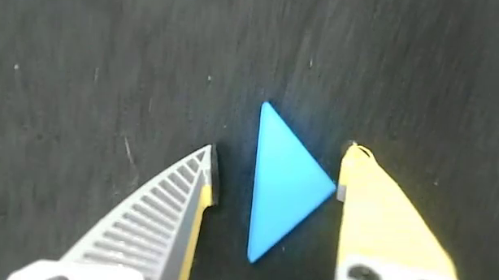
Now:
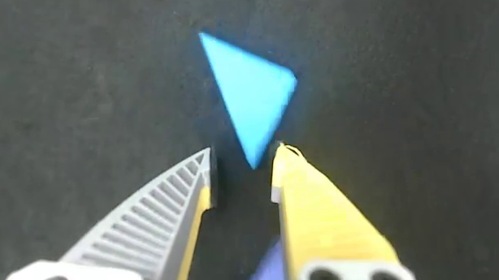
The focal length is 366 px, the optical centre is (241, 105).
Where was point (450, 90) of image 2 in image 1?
out of view
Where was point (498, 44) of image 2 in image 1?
out of view
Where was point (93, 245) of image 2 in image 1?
on the gripper
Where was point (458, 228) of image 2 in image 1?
out of view
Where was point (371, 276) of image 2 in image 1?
on the gripper
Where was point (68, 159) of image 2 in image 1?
hidden
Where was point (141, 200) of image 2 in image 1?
on the gripper
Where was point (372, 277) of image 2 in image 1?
on the gripper
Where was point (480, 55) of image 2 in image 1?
out of view
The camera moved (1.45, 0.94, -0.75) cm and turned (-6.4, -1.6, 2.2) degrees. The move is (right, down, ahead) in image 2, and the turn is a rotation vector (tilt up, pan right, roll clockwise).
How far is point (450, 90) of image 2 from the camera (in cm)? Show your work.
Same point in image 1: out of view, so can't triangulate
Estimated depth ~ 12.8 cm
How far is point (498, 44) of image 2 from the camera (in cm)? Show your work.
Same point in image 1: out of view, so can't triangulate
Estimated depth ~ 12.7 cm
